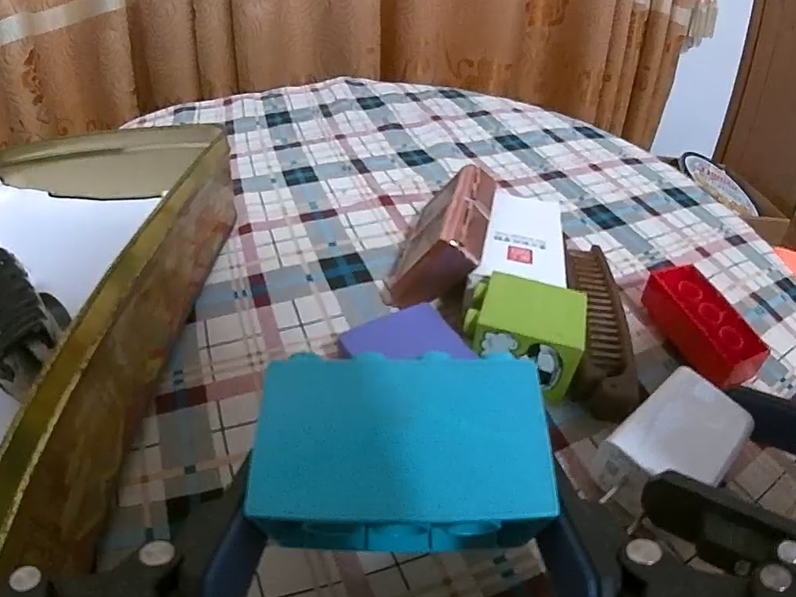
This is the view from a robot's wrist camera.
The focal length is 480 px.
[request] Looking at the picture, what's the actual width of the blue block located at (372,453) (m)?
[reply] about 0.043 m
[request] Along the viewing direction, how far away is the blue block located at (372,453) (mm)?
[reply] about 95 mm
